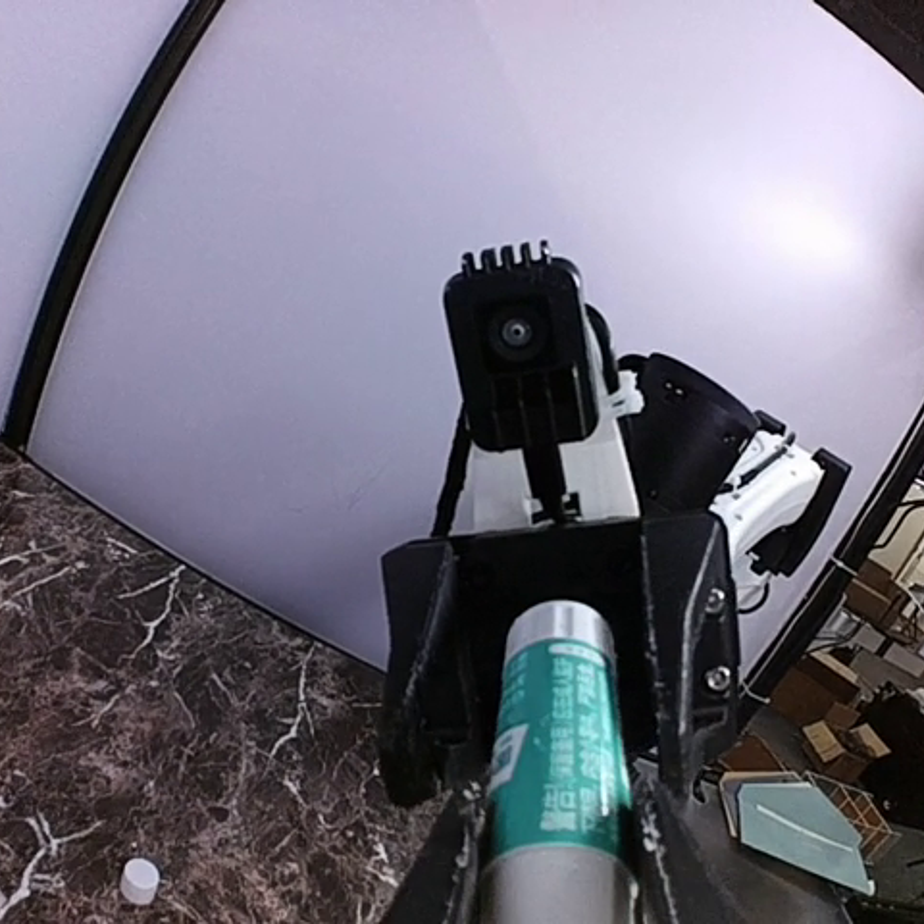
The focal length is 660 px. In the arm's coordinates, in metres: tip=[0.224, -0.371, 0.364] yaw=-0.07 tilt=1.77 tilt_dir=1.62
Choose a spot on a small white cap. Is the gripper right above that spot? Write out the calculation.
Small white cap: pixel (139, 884)
Going straight down, the gripper lands at: (560, 814)
Offset right in the picture: about -0.106 m
Offset up in the picture: about 0.160 m (measured parallel to the ground, though from here the point appears below the landing spot)
Picture right, in the arm's axes = (cos(yaw), sin(yaw)) = (cos(-0.07), sin(-0.07)) = (0.998, -0.070)
Picture up, in the arm's axes = (-sin(yaw), cos(yaw)) = (0.070, 0.998)
Move = offset right * picture right + offset up * picture up = -0.106 * (0.998, -0.070) + 0.160 * (0.070, 0.998) = (-0.095, 0.167) m
Goal = tip + move = (0.224, -0.371) + (-0.095, 0.167) = (0.129, -0.204) m
Distance to move = sqrt((-0.095)^2 + 0.167^2) = 0.192 m
Lined up (within 0.02 m)? 0.192 >= 0.02, so no
